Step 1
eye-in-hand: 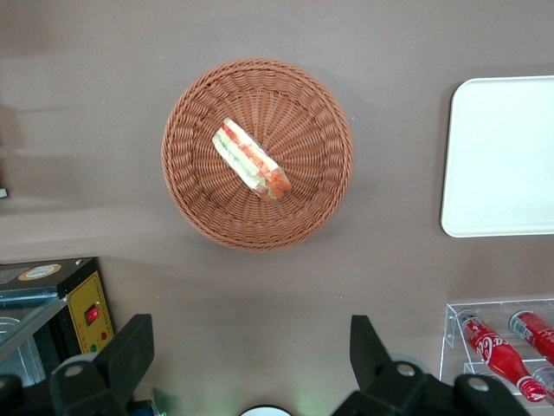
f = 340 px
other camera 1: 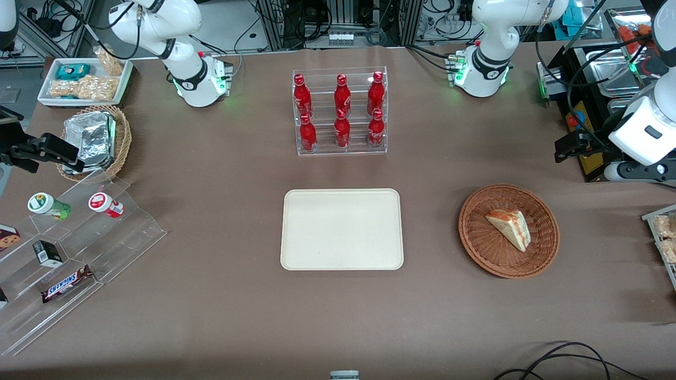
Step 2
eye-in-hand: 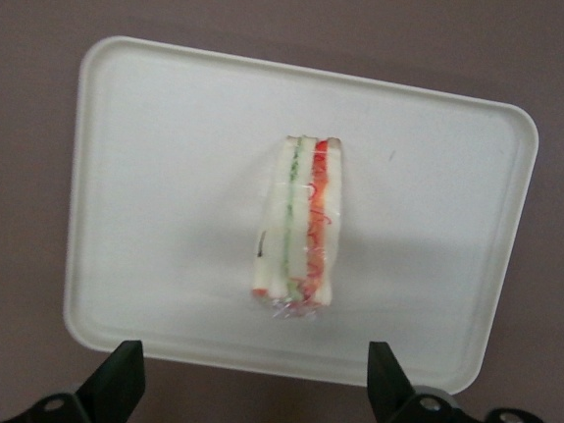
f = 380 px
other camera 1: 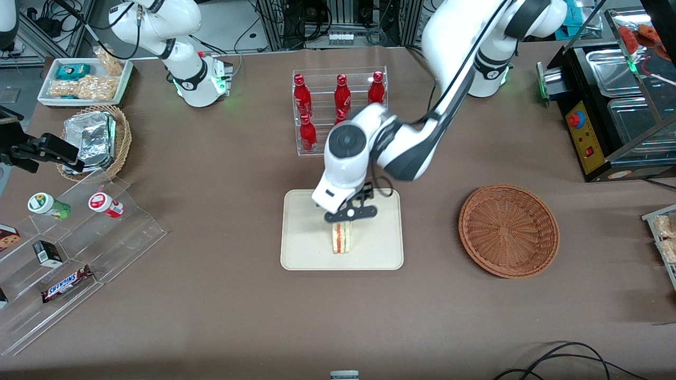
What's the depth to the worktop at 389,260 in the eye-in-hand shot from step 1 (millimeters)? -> approximately 615 mm
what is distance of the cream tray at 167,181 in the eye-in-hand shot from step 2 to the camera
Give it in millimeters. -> approximately 324 mm
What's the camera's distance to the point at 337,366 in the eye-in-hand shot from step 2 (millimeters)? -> approximately 348 mm
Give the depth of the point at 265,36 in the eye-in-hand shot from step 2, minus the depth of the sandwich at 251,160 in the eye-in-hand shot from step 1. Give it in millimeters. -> -151 mm
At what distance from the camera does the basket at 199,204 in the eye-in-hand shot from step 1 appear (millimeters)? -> approximately 554 mm
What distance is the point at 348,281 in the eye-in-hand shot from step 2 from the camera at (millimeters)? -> approximately 338 mm
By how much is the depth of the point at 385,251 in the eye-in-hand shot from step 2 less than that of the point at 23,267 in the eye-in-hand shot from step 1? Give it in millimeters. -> 248 mm
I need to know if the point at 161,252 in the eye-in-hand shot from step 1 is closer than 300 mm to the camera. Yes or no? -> no
